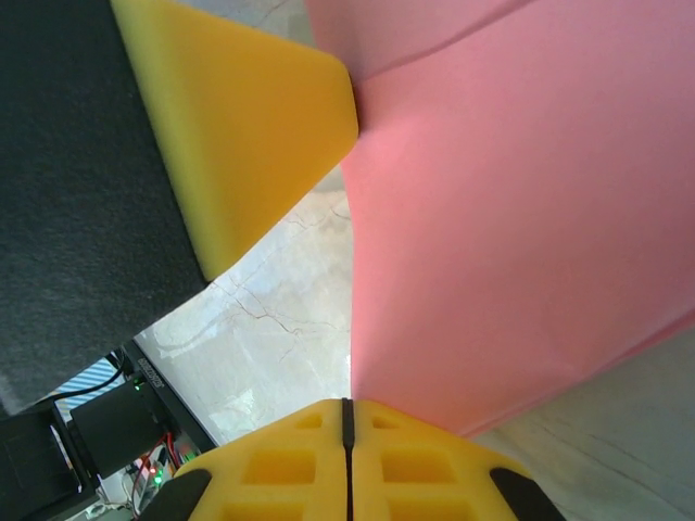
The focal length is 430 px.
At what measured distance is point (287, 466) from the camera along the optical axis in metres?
0.07

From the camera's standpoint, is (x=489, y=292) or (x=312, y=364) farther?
(x=312, y=364)

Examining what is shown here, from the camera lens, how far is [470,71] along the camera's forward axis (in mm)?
61

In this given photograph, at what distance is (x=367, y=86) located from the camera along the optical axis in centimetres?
7.6

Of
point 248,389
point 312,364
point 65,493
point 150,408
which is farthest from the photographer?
point 150,408

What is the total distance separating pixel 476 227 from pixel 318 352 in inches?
2.84

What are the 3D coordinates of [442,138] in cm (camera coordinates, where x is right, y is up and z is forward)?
(1.6, 2.0, 6.8)

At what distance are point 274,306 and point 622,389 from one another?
0.10m

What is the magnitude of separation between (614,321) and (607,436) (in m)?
0.02

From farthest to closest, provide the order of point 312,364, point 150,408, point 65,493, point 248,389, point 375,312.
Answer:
point 150,408, point 65,493, point 248,389, point 312,364, point 375,312

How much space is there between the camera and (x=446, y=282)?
78 millimetres

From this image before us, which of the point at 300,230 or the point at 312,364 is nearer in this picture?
the point at 300,230

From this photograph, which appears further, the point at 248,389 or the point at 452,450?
the point at 248,389

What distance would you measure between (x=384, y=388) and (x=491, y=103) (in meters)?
0.07

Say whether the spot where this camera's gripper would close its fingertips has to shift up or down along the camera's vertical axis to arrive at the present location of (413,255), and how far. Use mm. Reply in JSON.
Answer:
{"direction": "up", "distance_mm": 36}

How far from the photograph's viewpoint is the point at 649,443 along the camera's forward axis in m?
0.06

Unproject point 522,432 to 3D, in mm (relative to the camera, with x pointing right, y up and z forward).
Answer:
(33, -32, 78)

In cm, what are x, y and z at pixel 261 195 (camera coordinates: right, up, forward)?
(-1.2, 1.0, 6.1)

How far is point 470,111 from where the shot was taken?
2.49 inches

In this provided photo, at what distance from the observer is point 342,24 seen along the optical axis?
0.07 m

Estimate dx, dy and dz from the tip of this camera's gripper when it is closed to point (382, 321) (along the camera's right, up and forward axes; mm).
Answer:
(8, 22, 3)

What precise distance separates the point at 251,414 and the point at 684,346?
0.602 ft

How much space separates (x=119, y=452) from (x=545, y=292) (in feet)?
1.19

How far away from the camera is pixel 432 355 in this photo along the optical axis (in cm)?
8.7

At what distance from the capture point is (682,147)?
0.152ft

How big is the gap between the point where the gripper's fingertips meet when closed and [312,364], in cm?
4.2

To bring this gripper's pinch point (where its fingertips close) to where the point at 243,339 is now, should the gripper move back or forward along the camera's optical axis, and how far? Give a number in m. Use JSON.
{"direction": "forward", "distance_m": 0.079}
